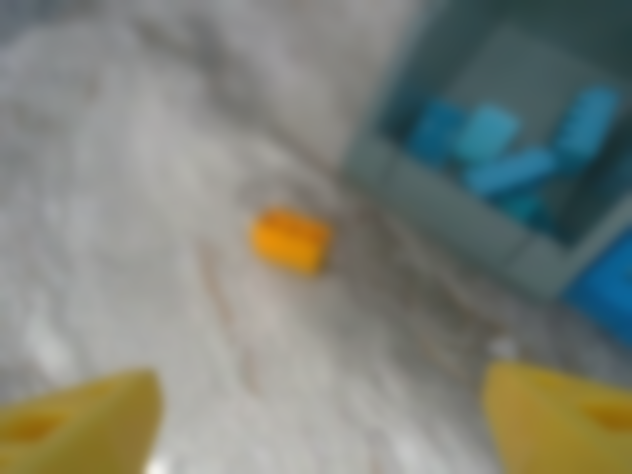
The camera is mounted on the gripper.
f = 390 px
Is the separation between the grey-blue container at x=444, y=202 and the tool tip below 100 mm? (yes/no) no
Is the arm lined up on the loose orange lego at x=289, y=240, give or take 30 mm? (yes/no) no
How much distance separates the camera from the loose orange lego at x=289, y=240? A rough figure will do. 252 mm
